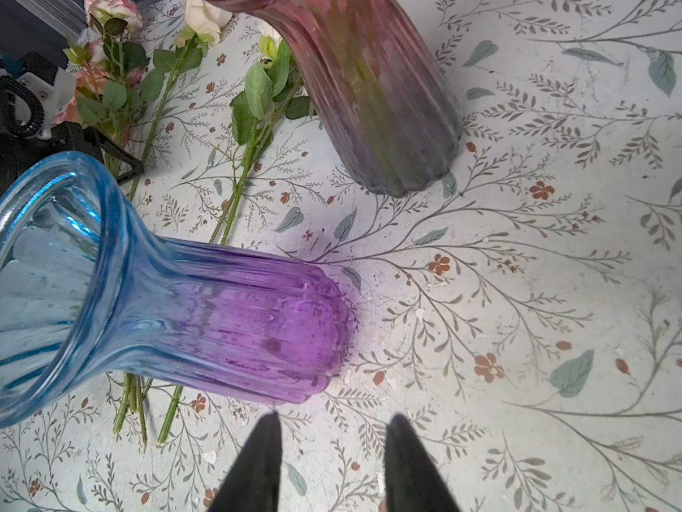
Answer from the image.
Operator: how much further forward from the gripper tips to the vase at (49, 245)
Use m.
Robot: 0.097
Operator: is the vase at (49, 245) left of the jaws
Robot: Yes.
